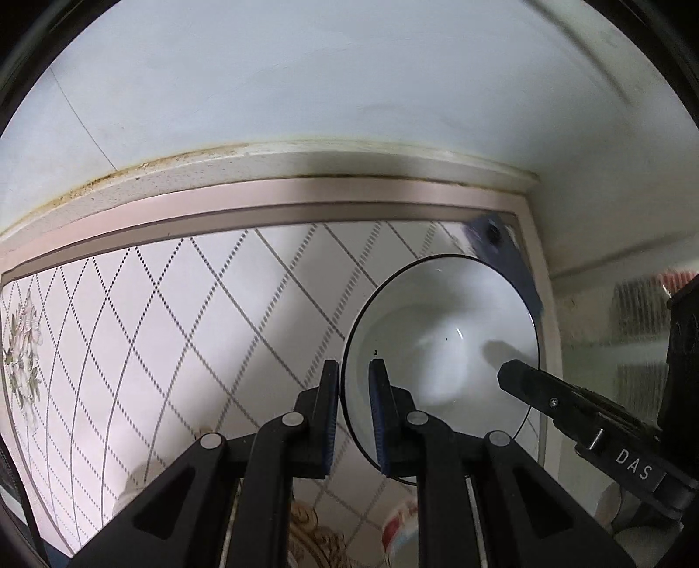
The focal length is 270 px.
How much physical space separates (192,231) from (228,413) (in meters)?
0.187

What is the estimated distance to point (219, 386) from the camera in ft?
0.721

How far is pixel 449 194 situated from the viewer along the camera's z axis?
0.328 meters

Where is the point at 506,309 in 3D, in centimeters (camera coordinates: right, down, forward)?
(8.9, 0.8, 13.6)

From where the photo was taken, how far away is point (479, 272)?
131 mm

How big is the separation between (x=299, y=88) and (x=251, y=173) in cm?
11.1

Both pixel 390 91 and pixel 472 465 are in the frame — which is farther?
pixel 390 91

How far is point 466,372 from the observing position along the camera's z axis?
15.3 cm

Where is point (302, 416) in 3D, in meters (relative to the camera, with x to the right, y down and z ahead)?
(-0.016, 0.038, 0.078)

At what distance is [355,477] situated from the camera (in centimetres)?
23.0

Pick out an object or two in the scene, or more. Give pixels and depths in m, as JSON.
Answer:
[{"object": "bowl", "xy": [437, 327], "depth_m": 0.157}, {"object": "pale wall", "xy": [305, 78], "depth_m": 0.158}]

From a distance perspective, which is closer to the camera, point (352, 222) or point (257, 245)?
point (257, 245)

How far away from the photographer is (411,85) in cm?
17.6

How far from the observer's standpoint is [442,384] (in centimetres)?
15.5

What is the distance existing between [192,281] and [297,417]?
0.215 metres

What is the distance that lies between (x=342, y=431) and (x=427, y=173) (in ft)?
1.036

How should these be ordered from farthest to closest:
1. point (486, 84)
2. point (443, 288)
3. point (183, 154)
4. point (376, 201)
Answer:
1. point (376, 201)
2. point (183, 154)
3. point (486, 84)
4. point (443, 288)

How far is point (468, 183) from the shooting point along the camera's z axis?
336mm
